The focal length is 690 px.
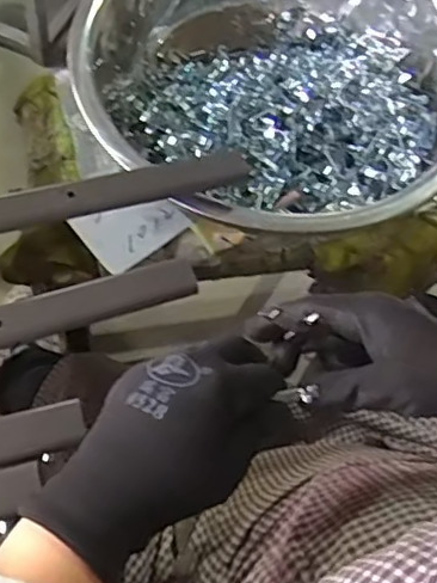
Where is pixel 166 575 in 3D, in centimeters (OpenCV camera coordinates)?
(-3.9, 21.2, 53.0)

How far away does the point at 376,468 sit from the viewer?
0.482m

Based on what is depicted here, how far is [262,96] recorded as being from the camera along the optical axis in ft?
2.149

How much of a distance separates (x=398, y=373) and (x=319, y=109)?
0.343 meters

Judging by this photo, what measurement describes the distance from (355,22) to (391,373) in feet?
1.726

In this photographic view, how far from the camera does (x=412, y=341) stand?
407mm

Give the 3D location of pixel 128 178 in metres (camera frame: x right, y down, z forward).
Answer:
(-0.069, -0.086, 0.517)

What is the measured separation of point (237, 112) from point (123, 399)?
36.0 cm

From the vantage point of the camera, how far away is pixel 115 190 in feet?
1.701

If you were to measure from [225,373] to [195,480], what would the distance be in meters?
0.056

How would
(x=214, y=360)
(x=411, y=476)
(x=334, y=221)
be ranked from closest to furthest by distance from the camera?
(x=214, y=360) → (x=411, y=476) → (x=334, y=221)

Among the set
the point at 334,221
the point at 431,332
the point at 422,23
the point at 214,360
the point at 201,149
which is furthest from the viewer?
the point at 422,23

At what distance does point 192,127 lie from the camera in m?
0.646

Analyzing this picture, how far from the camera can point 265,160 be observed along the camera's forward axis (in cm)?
63.2

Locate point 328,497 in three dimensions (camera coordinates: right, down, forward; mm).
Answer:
(70, 130, 450)

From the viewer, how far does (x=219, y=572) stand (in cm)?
48.0

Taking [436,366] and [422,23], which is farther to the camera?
[422,23]

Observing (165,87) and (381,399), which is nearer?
(381,399)

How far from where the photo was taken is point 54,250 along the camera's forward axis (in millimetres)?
647

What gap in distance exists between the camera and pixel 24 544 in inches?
12.52

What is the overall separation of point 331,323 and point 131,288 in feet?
0.469

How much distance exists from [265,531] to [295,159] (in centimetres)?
34.1

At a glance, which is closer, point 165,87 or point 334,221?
point 334,221
